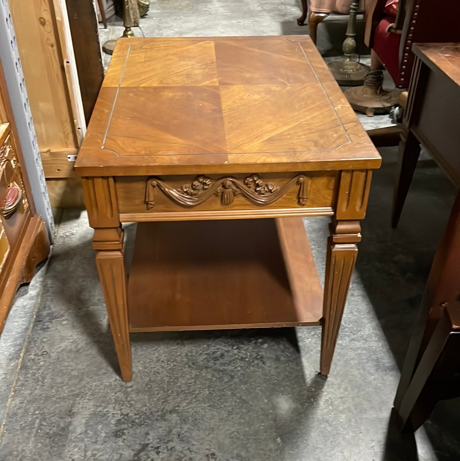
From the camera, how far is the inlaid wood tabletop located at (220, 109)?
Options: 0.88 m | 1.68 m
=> 1.68 m
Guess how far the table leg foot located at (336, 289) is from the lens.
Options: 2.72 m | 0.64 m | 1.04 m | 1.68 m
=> 1.68 m
